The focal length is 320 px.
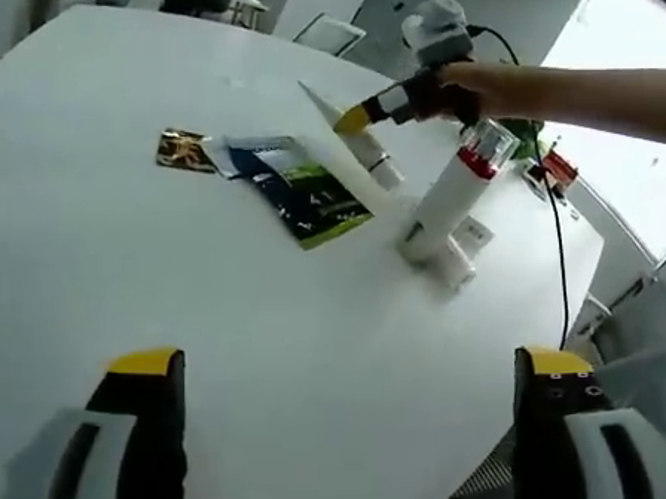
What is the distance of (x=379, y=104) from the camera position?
0.305 metres

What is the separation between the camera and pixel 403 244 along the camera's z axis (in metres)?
0.323

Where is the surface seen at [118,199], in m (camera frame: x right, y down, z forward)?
(-0.177, -0.035, 0.211)

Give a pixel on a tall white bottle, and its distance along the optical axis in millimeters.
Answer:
[452, 195], 272 millimeters

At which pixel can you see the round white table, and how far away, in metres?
(92, 242), 0.177 metres

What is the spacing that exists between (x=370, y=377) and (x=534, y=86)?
30.4cm

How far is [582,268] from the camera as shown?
64.7cm

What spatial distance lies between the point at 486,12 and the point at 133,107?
3022mm

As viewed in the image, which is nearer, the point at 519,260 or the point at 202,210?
the point at 202,210

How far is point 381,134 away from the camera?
0.582 meters

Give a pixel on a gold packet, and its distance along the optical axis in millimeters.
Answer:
(185,149), 289 millimeters

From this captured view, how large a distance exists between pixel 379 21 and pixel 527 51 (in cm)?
175.8

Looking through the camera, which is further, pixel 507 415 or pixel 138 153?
pixel 138 153

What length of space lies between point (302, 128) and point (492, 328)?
376mm

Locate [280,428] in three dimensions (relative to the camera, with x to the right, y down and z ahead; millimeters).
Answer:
(-32, 106, 162)

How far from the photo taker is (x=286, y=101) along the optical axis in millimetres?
490

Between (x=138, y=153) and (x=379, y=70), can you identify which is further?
(x=379, y=70)

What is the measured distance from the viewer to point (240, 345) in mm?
189

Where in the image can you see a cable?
(562, 268)

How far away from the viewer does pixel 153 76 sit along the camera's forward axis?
362 mm

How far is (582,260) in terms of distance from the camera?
27.39 inches
